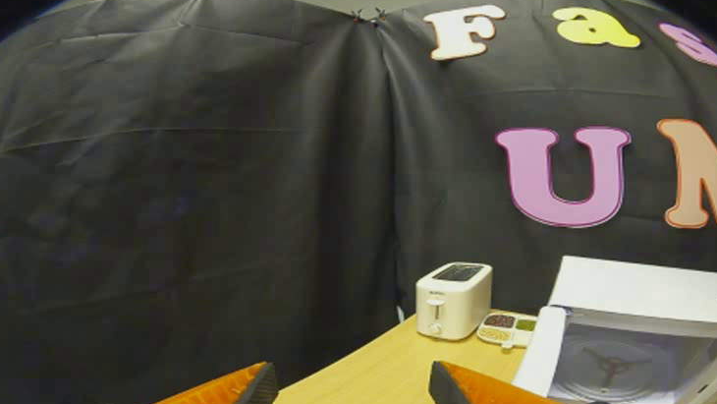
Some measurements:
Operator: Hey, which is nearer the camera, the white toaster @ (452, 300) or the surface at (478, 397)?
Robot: The surface at (478, 397), I think.
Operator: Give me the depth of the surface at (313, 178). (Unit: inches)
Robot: 28.9 in, roughly.
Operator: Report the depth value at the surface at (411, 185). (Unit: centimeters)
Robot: Depth: 86.3 cm.
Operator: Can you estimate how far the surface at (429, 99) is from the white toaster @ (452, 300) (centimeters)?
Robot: I get 60.2 cm.
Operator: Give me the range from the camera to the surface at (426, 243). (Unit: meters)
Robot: Estimated at 0.839 m.
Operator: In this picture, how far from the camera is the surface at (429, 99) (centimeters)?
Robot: Somewhere near 82.4 cm.
